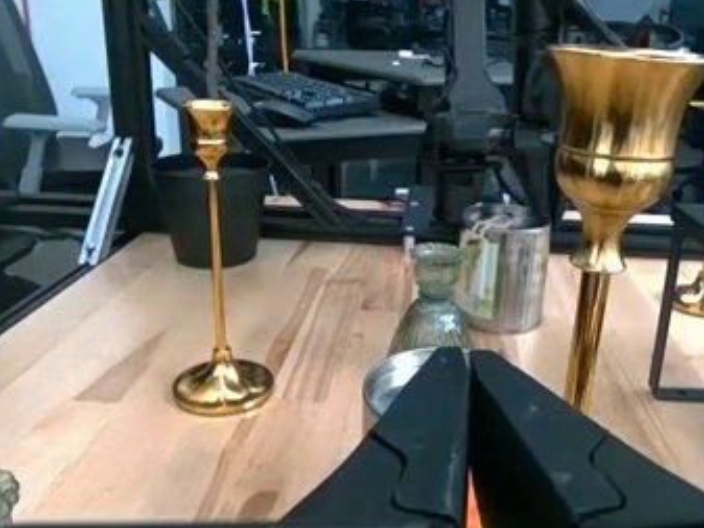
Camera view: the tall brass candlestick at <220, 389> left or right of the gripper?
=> My answer: left.
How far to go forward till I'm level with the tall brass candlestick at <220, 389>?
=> Roughly 29.6 cm ahead of the tips.
